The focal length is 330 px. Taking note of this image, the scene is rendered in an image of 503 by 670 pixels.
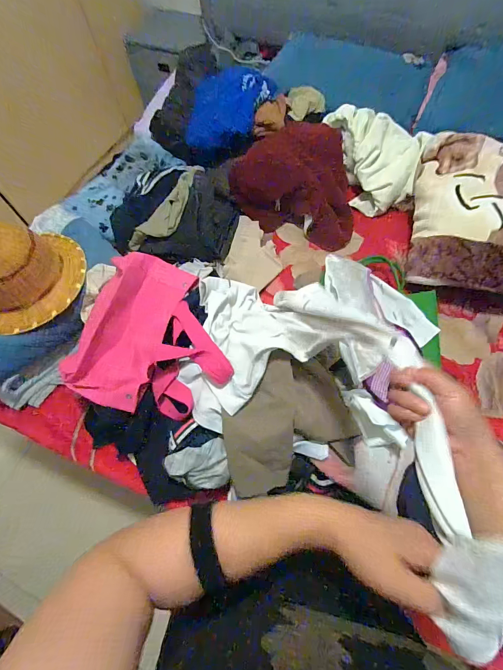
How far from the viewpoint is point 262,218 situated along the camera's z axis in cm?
107.8

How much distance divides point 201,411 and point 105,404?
226 mm

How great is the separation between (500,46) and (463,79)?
5.50 inches

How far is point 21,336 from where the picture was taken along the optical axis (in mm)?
781

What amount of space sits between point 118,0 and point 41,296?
1.553 meters

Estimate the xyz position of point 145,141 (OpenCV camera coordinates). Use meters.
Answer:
(-0.368, -0.671, 1.161)

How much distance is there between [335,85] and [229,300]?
1.453 metres

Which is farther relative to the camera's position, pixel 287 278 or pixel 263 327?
pixel 287 278

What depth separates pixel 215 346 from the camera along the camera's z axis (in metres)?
0.687

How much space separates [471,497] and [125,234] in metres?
1.029

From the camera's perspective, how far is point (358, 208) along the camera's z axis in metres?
1.104

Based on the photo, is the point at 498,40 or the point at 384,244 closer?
the point at 384,244

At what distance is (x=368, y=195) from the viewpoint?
1.080 m

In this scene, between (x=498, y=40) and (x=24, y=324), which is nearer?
(x=24, y=324)

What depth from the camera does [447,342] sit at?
0.918 metres

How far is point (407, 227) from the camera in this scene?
1039 millimetres

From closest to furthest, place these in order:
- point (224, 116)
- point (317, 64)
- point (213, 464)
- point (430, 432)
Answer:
point (430, 432) → point (213, 464) → point (224, 116) → point (317, 64)

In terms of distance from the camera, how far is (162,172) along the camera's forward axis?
3.483ft

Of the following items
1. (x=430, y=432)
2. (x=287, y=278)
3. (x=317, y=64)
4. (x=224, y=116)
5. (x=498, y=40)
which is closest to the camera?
(x=430, y=432)

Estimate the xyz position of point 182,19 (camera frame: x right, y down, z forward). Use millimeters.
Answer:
(-344, -1564, 1671)

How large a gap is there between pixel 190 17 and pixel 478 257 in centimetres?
184.4

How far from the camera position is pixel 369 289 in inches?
33.11

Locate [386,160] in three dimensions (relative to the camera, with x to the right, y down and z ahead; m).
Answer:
(0.440, -0.568, 1.083)
